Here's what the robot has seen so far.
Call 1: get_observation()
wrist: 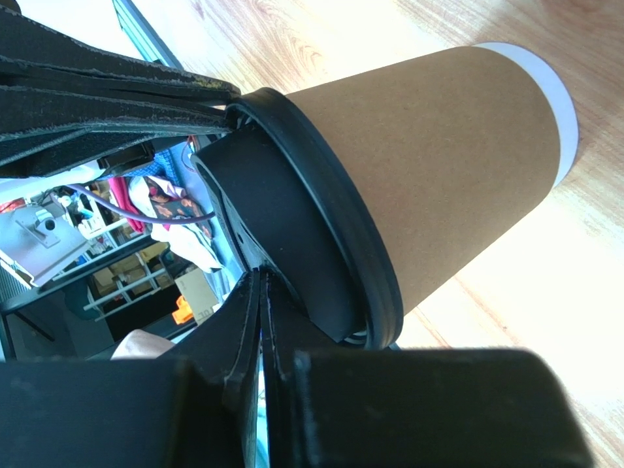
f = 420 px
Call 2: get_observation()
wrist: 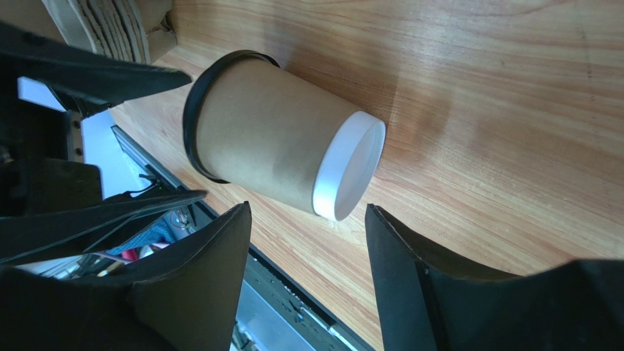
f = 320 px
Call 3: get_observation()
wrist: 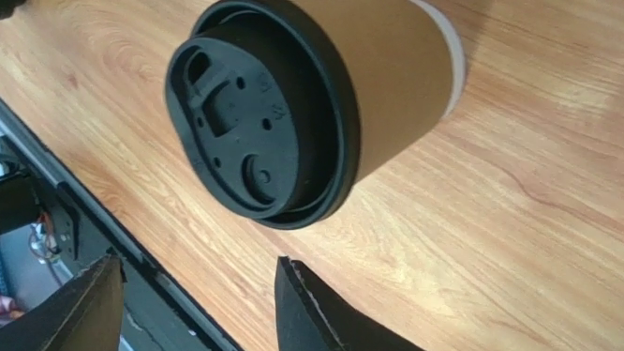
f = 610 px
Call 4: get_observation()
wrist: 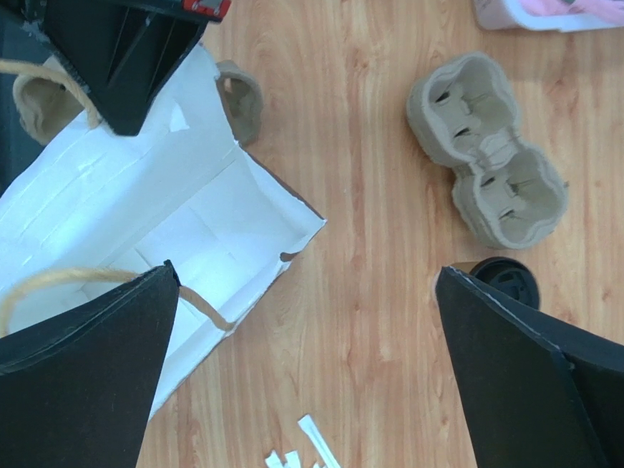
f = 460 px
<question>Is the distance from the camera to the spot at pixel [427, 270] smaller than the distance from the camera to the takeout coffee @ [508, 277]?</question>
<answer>No.</answer>
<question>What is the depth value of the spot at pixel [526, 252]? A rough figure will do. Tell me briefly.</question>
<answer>Roughly 59 cm from the viewpoint.</answer>
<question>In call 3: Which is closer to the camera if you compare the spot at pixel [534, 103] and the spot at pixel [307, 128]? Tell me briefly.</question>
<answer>The spot at pixel [307, 128] sits closer.</answer>
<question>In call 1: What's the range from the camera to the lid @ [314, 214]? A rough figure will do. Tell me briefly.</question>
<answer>It's roughly 10 cm from the lens.</answer>
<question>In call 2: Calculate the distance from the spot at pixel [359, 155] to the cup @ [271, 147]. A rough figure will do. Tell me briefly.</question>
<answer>That's roughly 4 cm.</answer>
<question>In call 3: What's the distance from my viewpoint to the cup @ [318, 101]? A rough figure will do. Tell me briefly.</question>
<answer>Approximately 20 cm.</answer>
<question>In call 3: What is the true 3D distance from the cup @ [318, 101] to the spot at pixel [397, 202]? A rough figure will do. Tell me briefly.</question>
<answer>~13 cm</answer>
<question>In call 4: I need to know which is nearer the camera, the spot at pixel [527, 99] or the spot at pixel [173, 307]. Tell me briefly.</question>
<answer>Looks like the spot at pixel [173, 307].</answer>
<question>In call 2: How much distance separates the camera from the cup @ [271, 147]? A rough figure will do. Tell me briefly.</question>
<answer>It's 16 cm away.</answer>
